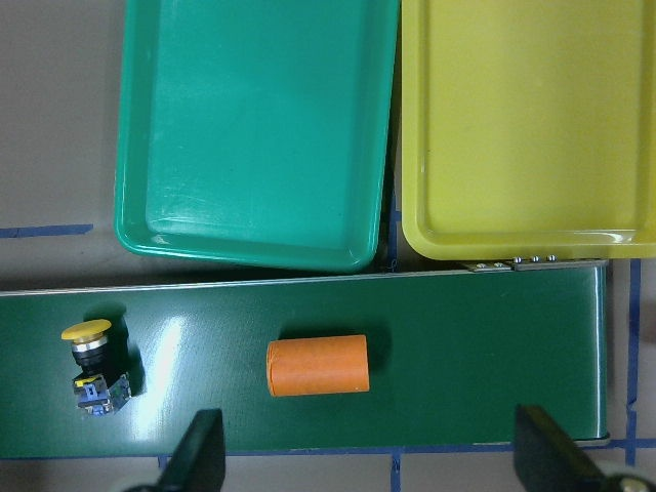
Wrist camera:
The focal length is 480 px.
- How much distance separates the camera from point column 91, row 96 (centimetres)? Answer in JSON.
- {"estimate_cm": 47.2}
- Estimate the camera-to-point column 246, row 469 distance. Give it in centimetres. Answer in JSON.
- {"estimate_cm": 49.2}
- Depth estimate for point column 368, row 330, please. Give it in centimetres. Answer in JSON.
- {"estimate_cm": 40.9}
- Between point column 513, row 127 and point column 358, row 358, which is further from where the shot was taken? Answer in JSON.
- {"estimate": "point column 513, row 127"}
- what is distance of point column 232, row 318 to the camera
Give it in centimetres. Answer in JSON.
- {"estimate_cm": 41.3}
